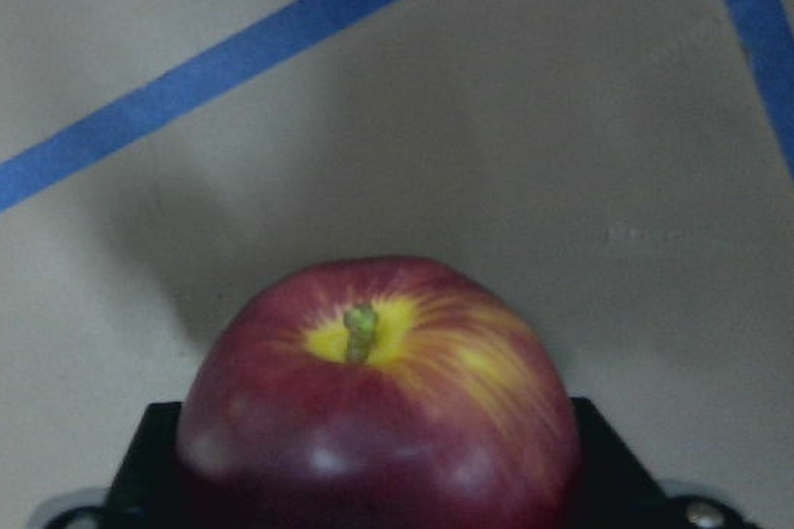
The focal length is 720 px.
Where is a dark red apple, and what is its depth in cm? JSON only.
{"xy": [376, 399], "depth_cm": 12.5}
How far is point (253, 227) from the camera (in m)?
0.168
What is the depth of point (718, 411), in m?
0.172
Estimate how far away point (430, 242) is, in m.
0.166
